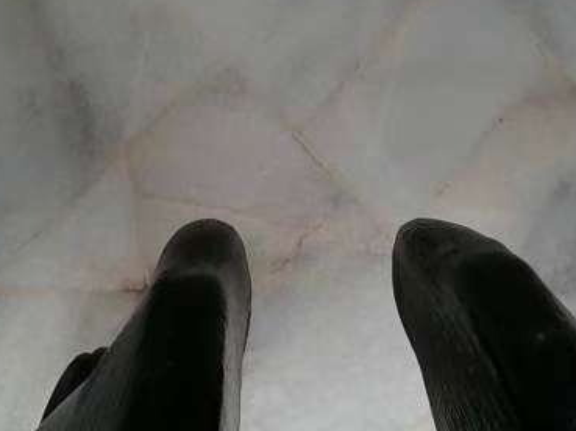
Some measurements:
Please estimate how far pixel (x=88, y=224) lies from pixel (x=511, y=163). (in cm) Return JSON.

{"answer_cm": 44.4}

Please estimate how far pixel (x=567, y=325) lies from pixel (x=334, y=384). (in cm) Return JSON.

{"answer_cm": 60.5}

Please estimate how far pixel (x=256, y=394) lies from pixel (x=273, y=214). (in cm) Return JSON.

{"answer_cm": 18.4}

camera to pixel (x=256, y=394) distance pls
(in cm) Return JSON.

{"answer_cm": 64.6}

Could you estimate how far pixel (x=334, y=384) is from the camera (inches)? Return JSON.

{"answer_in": 25.6}

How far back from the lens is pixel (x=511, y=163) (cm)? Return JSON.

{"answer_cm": 67.0}

